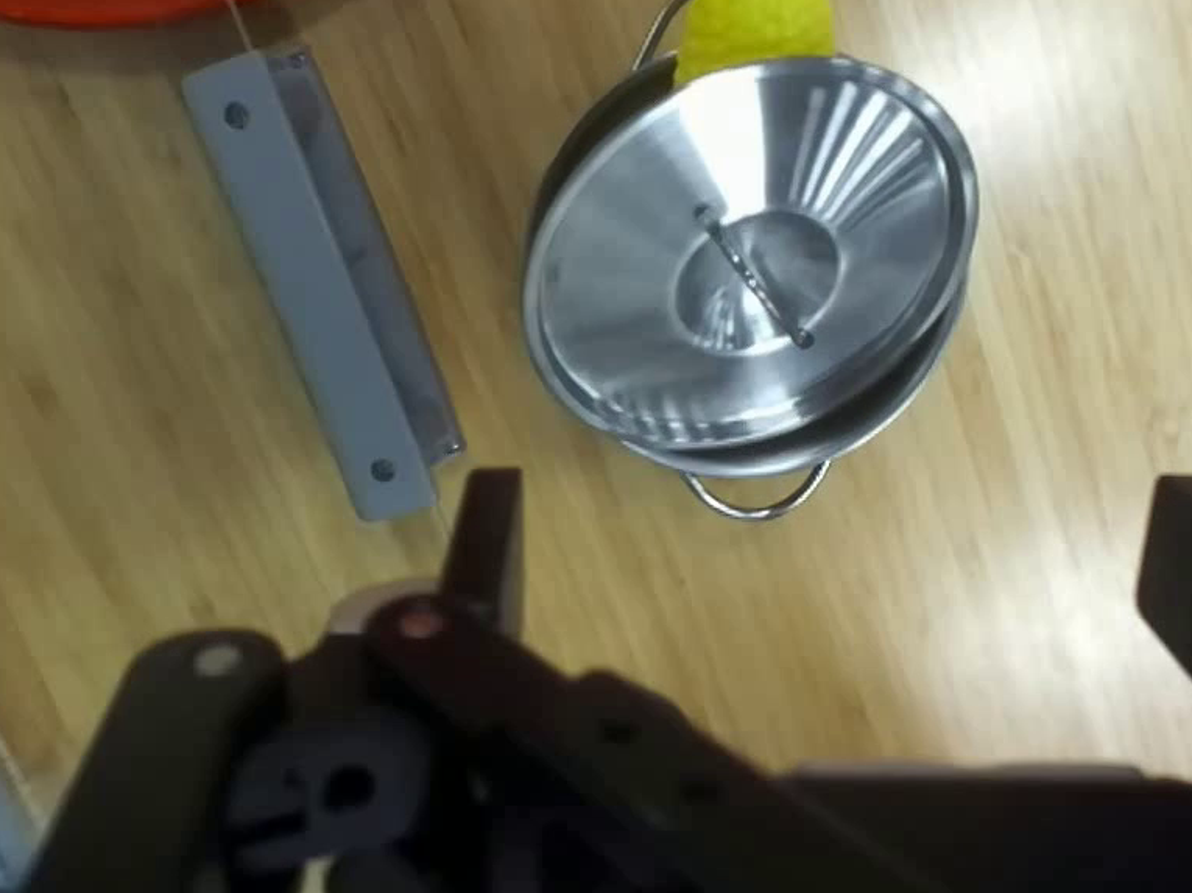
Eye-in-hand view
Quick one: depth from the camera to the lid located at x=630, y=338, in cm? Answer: It's roughly 29.7 cm from the lens.
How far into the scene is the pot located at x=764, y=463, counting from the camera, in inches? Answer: About 12.8 in.
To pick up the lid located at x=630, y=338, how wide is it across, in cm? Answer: About 12.1 cm, judging by the image.
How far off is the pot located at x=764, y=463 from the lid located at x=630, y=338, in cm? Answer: Looks like 5.8 cm.
